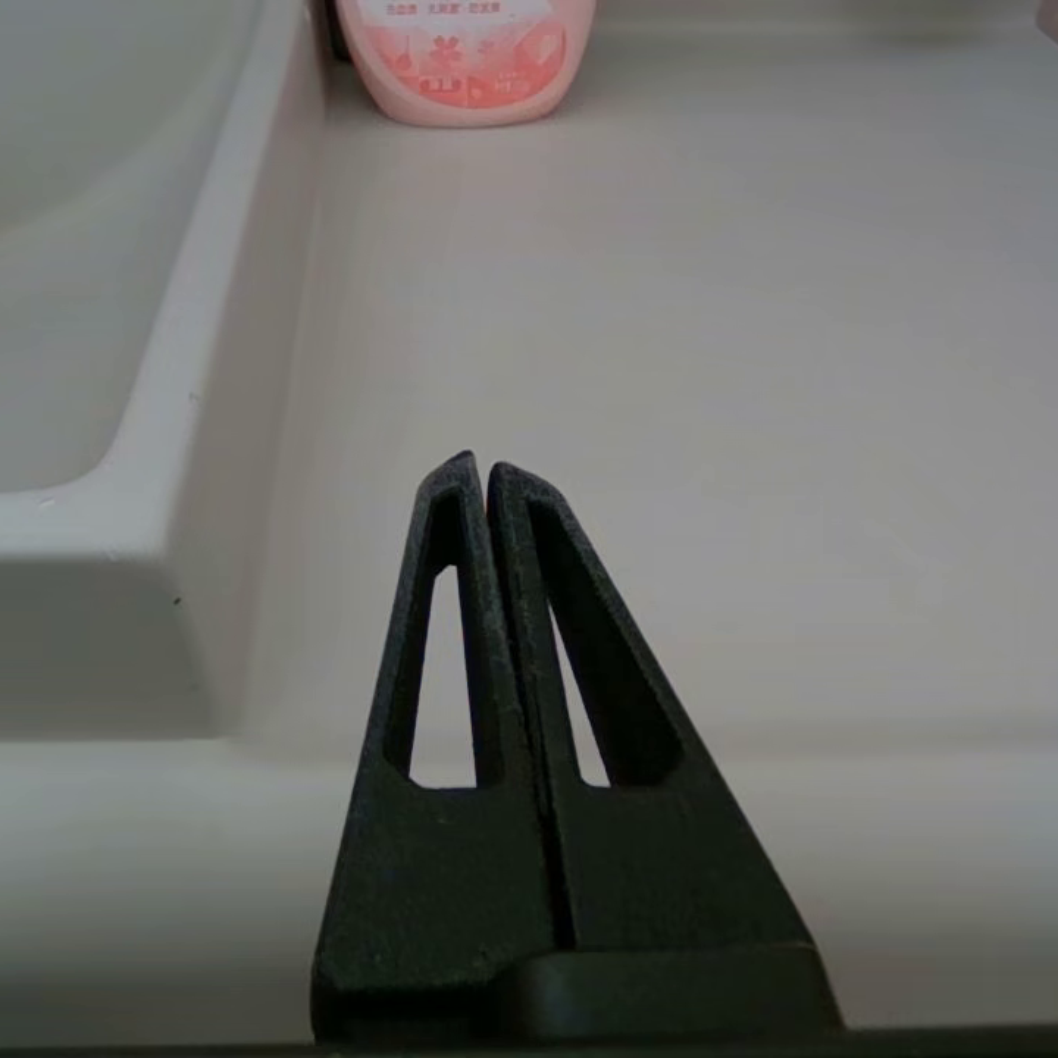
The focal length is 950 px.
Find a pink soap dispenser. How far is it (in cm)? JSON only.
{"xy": [460, 60], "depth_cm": 38.2}
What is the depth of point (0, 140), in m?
0.41
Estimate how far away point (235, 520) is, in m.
0.21
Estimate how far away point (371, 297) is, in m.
0.32
